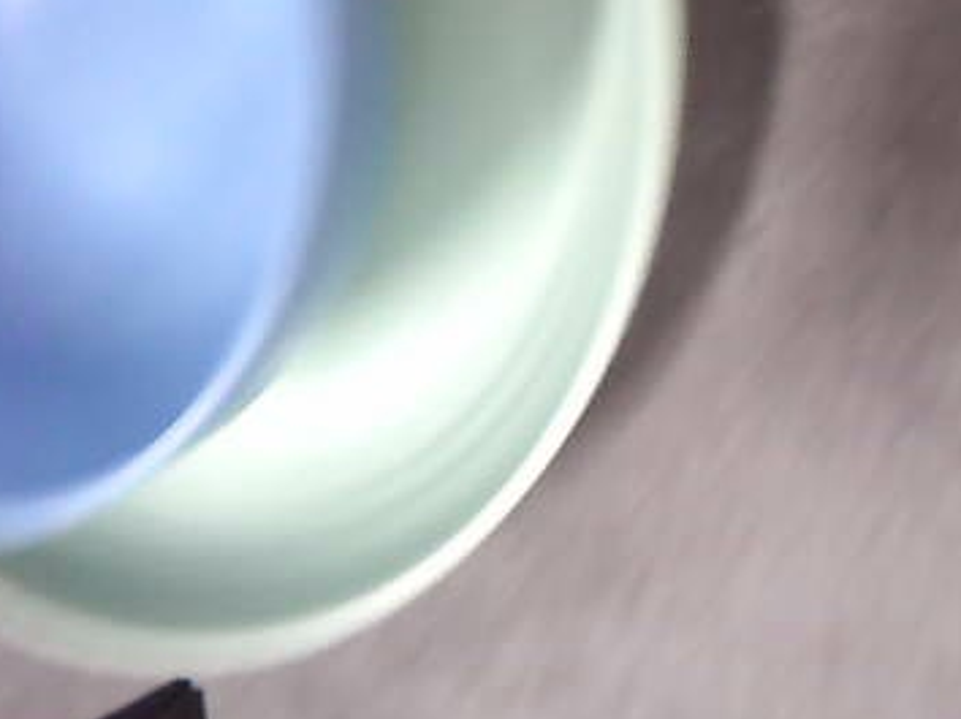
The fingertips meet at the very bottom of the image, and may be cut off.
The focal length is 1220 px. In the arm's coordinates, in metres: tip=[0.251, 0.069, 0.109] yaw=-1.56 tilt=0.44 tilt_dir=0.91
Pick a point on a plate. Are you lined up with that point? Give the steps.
Plate: pixel (498, 291)
Going straight down, the gripper lands at: (844, 547)
Offset right in the image ≈ -0.063 m
Offset up in the image ≈ 0.043 m
Image right, in the arm's axes = (cos(yaw), sin(yaw)) = (cos(-1.56), sin(-1.56)) = (0.011, -1.000)
Image up, in the arm's axes = (-sin(yaw), cos(yaw)) = (1.000, 0.011)
Move = offset right × image right + offset up × image up = -0.063 × (0.011, -1.000) + 0.043 × (1.000, 0.011) = (0.042, 0.063) m
New position = tip + move = (0.251, 0.069) + (0.042, 0.063) = (0.293, 0.132) m
Length of the move = √(0.042² + 0.063²) = 0.076 m
Lined up (within 0.02 m)? 0.076 ≥ 0.02, so no
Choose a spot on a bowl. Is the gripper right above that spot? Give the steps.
Bowl: pixel (23, 128)
Going straight down, the gripper lands at: (844, 547)
Offset right in the image ≈ -0.159 m
Offset up in the image ≈ 0.074 m
Image right, in the arm's axes = (cos(yaw), sin(yaw)) = (cos(-1.56), sin(-1.56)) = (0.011, -1.000)
Image up, in the arm's axes = (-sin(yaw), cos(yaw)) = (1.000, 0.011)
Move = offset right × image right + offset up × image up = -0.159 × (0.011, -1.000) + 0.074 × (1.000, 0.011) = (0.072, 0.160) m
New position = tip + move = (0.251, 0.069) + (0.072, 0.160) = (0.323, 0.229) m
Length of the move = √(0.072² + 0.160²) = 0.175 m
Lined up (within 0.02 m)? 0.175 ≥ 0.02, so no
